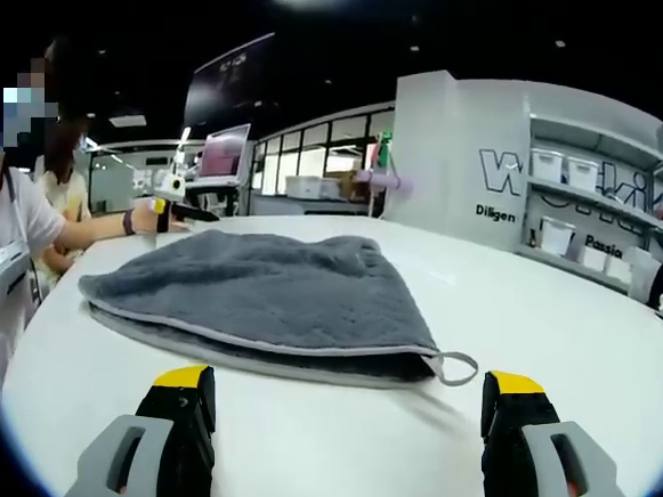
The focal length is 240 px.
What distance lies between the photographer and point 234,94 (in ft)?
2.52

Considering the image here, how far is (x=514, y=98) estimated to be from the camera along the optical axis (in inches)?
66.56

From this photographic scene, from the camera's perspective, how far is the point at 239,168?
868 mm

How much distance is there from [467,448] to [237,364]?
5.92 inches

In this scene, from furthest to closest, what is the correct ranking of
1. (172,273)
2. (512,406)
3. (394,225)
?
(394,225) > (172,273) > (512,406)

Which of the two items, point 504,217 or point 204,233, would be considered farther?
point 504,217

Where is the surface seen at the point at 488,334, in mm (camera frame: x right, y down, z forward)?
(161, 86, 197)

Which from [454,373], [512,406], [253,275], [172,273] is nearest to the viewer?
[512,406]

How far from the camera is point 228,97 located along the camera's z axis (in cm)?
78.4

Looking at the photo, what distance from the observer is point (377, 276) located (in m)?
0.28

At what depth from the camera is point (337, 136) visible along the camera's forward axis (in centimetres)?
445.7

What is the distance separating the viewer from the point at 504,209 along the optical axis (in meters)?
2.03

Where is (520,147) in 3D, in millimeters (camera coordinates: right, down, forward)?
(1943, -1107, 1781)

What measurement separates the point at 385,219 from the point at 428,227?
571 millimetres

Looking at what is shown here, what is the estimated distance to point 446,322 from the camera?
0.22m

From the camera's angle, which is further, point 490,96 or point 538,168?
point 490,96

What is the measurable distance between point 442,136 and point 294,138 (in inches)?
158.12

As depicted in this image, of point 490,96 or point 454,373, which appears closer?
point 454,373

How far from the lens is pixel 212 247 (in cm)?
33.5

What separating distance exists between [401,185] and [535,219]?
1.51 metres

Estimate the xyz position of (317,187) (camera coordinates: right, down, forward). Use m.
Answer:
(-0.147, -0.646, 2.499)

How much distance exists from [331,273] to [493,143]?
271.1 cm

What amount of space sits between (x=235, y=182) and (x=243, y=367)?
863 millimetres
